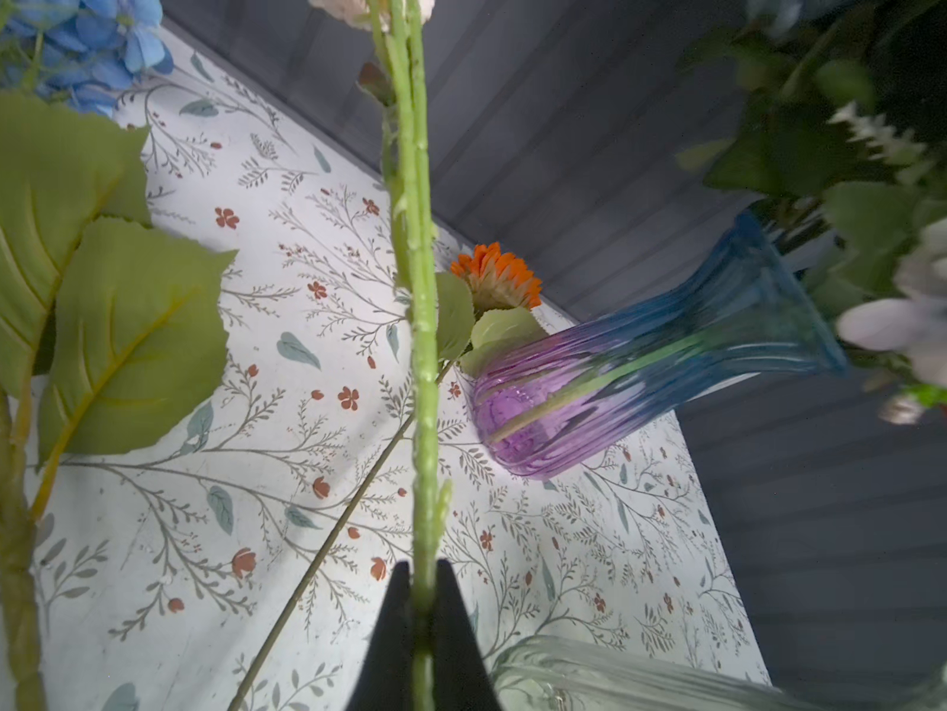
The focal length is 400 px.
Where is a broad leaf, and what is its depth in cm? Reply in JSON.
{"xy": [140, 336], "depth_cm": 18.6}
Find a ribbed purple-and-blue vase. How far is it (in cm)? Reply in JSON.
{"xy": [582, 386], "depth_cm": 29.0}
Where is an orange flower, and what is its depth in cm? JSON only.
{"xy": [499, 279], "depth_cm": 35.4}
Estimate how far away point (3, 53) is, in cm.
17.1
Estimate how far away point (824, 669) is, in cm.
49.4
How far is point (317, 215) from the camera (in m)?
0.329
